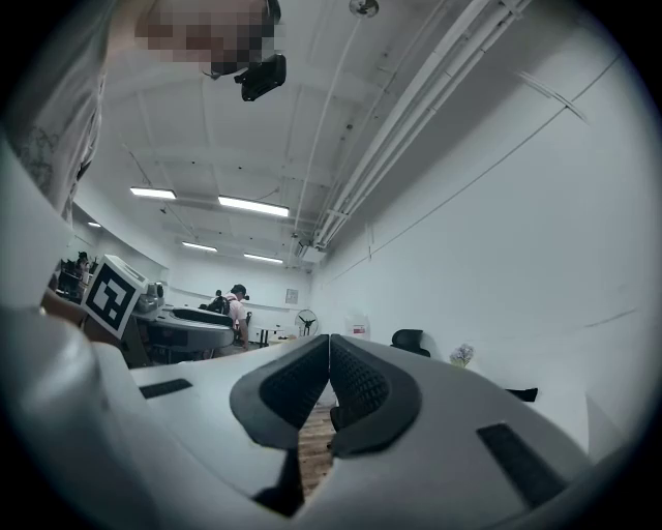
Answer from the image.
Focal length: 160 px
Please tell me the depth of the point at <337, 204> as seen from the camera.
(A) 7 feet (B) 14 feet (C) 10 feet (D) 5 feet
A
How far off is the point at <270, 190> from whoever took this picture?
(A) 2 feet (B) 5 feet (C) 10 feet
C
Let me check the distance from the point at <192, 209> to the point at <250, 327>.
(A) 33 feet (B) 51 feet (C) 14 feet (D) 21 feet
C
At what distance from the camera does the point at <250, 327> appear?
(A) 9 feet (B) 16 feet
B
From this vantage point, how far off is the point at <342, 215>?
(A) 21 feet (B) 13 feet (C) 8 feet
C
